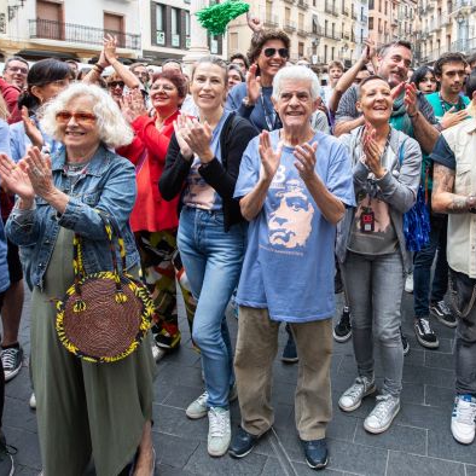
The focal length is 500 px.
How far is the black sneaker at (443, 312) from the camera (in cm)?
470.7
